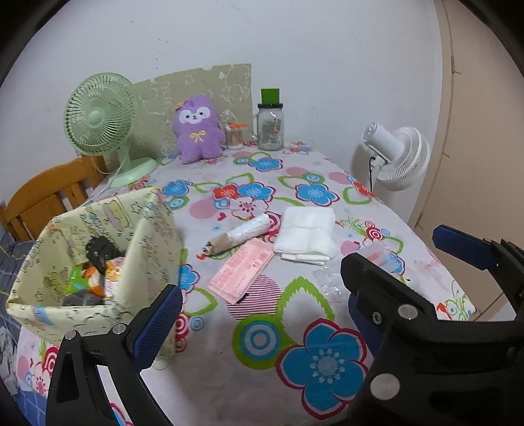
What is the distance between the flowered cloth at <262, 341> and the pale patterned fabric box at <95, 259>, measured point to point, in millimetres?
215 mm
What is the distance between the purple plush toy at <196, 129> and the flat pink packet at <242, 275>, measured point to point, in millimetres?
460 mm
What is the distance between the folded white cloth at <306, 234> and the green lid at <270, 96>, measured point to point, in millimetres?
443 mm
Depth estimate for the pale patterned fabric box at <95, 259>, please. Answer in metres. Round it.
0.18 m
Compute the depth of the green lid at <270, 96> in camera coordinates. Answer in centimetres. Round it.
48 cm
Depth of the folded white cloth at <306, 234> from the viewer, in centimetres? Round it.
24 cm
